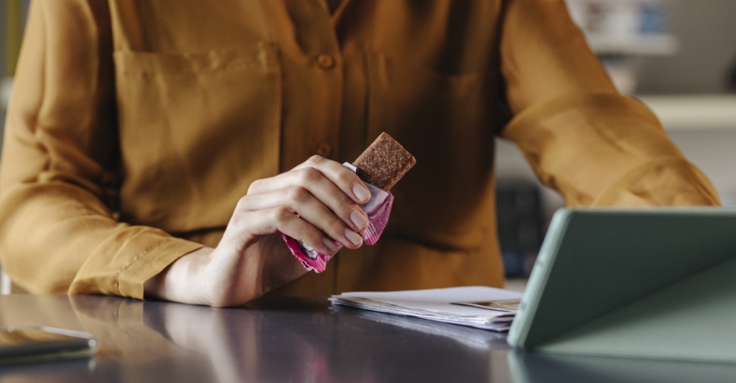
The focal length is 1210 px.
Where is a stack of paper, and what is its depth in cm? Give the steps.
Position in the image: (441, 304)
Edges: (330, 298), (515, 310)
Apparent size = sqrt((515 - 330)^2 + (310 - 298)^2) = 185 px
Actual size: about 16.7 cm
Distance = focal length * actual size / apparent size = 1210 * 16.7 / 185 = 109.2 cm
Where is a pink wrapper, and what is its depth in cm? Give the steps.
Position in the image: (369, 234)
Edges: (299, 259), (392, 199)
Apparent size = sqrt((392 - 299)^2 + (259 - 199)^2) = 111 px
Actual size: about 9.8 cm
Distance = focal length * actual size / apparent size = 1210 * 9.8 / 111 = 106.8 cm
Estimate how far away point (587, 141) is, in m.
1.433
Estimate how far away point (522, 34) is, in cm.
153.3
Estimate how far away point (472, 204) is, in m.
1.543
